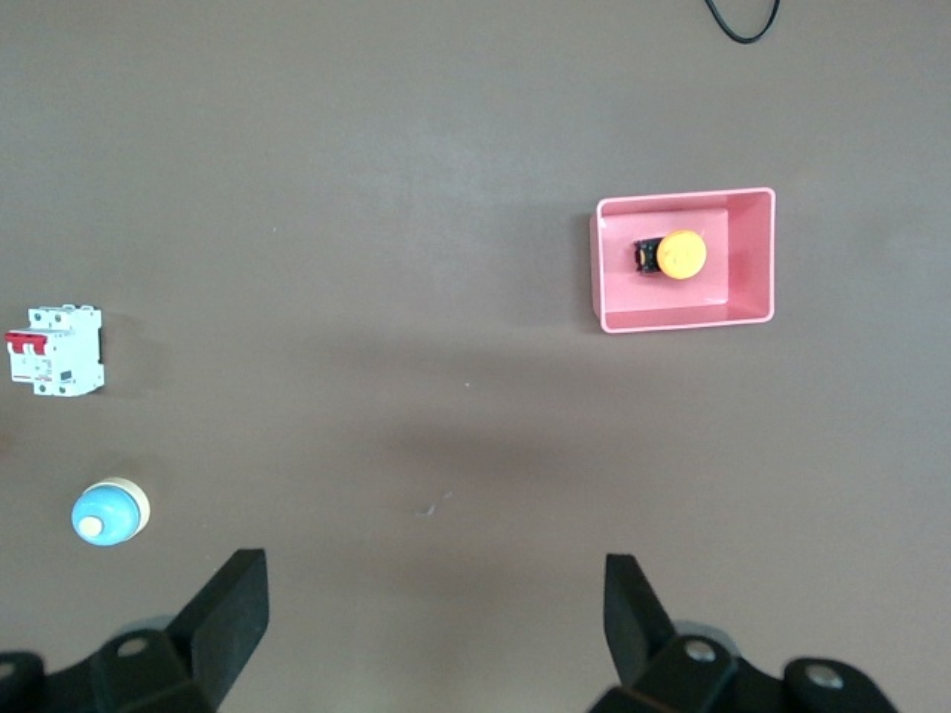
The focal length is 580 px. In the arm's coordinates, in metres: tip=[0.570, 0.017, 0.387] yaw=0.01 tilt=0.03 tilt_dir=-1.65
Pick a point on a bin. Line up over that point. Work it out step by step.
Bin: pixel (684, 318)
Spot straight below the gripper: (464, 363)
Offset right in the image: about 0.193 m
Offset up in the image: about 0.045 m
Image right, in the arm's axes = (cos(yaw), sin(yaw)) = (cos(0.01), sin(0.01)) = (1.000, 0.010)
Image up, in the arm's axes = (-sin(yaw), cos(yaw)) = (-0.010, 1.000)
Move = offset right * image right + offset up * image up = 0.193 * (1.000, 0.010) + 0.045 * (-0.010, 1.000) = (0.193, 0.047) m
Goal = tip + move = (0.570, 0.017) + (0.193, 0.047) = (0.763, 0.064) m
Length of the move = sqrt(0.193^2 + 0.047^2) = 0.199 m
Lined up before moving (within 0.02 m)? 0.199 >= 0.02, so no
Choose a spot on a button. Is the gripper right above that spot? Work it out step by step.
Button: pixel (682, 253)
Spot straight below the gripper: (464, 363)
Offset right in the image: about 0.174 m
Offset up in the image: about 0.099 m
Image right, in the arm's axes = (cos(yaw), sin(yaw)) = (cos(0.01), sin(0.01)) = (1.000, 0.010)
Image up, in the arm's axes = (-sin(yaw), cos(yaw)) = (-0.010, 1.000)
Move = offset right * image right + offset up * image up = 0.174 * (1.000, 0.010) + 0.099 * (-0.010, 1.000) = (0.173, 0.101) m
Goal = tip + move = (0.570, 0.017) + (0.173, 0.101) = (0.743, 0.118) m
Length of the move = sqrt(0.173^2 + 0.101^2) = 0.200 m
Lined up (within 0.02 m)? 0.200 >= 0.02, so no
